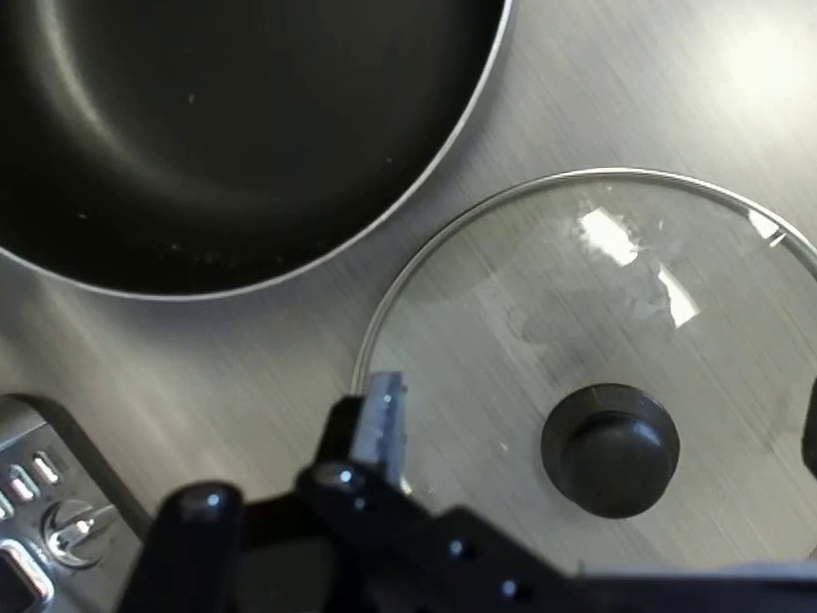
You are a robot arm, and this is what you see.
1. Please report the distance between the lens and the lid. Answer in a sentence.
Seen from the camera, the lid lies at a depth of 35.8 centimetres.
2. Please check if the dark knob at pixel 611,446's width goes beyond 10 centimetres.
no
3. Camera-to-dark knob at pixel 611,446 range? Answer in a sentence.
From the viewpoint of this photo, the dark knob at pixel 611,446 is 30.4 centimetres away.
